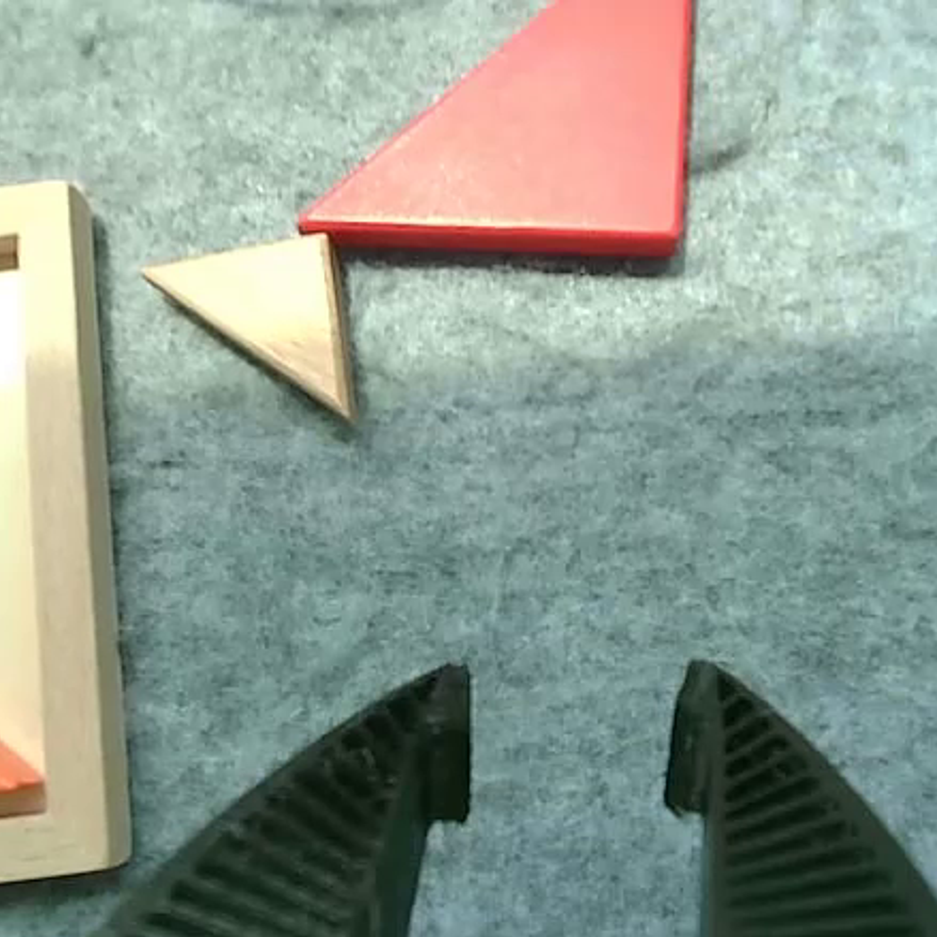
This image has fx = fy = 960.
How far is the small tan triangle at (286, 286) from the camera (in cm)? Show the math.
Actual size ≈ 2.4 cm
Edge pixels: (246, 349), (321, 235)
Size in the image = sqrt((321 - 246)^2 + (349 - 235)^2) = 136 px
Depth = focal length * actual size / size in the image = 960 * 2.4 / 136 = 16.9 cm
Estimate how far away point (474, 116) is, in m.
0.17
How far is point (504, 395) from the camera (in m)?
0.17
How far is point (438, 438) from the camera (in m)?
0.17
